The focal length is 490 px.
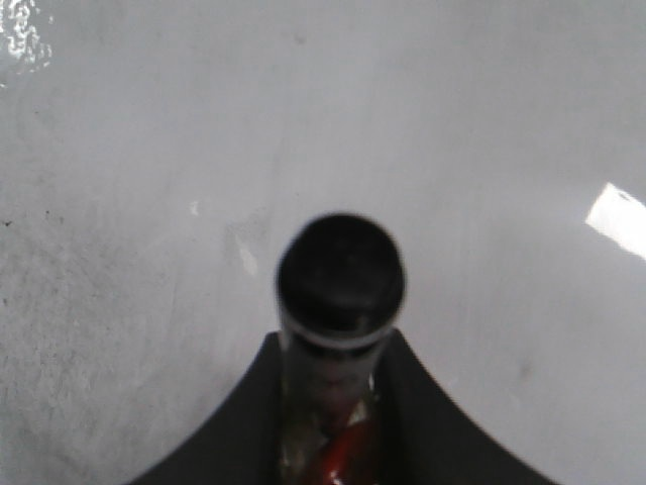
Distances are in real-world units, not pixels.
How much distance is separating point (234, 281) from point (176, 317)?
2.9 cm

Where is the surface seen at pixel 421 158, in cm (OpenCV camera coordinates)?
(3.8, -3.0, 20.1)

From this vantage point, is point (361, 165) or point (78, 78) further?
point (78, 78)

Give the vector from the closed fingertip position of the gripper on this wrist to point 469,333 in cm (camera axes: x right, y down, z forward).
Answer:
(5.0, 0.4, 5.9)

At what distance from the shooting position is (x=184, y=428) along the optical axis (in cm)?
19.4

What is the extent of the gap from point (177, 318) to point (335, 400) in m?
0.132

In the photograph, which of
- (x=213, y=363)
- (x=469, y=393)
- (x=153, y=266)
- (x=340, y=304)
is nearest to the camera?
(x=340, y=304)

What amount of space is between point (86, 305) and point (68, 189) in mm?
62

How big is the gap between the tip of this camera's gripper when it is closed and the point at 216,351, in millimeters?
95

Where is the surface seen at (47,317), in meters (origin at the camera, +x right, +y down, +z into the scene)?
(-0.126, 0.039, 0.226)

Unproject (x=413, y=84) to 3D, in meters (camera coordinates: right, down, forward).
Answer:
(0.037, -0.063, 0.212)

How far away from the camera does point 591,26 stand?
0.650 feet

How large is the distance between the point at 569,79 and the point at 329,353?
0.545ft

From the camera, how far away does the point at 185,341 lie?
205mm

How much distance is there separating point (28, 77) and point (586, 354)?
0.995 ft

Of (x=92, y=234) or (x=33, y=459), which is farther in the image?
(x=92, y=234)

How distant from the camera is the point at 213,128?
23.3 cm

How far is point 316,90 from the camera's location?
0.735 feet

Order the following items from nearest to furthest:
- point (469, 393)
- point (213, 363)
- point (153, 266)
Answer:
point (469, 393) < point (213, 363) < point (153, 266)

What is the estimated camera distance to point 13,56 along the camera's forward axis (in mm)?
287

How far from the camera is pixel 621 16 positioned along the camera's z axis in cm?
19.6

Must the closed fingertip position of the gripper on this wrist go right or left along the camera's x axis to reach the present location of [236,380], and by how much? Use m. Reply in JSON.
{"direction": "left", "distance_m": 0.036}

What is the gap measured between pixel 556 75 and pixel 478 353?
11.3 centimetres

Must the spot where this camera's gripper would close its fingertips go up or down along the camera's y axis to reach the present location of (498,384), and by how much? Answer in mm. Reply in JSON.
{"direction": "down", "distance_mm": 20}

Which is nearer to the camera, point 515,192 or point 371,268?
point 371,268

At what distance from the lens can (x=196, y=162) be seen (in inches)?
9.05

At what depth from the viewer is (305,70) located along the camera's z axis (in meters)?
0.229
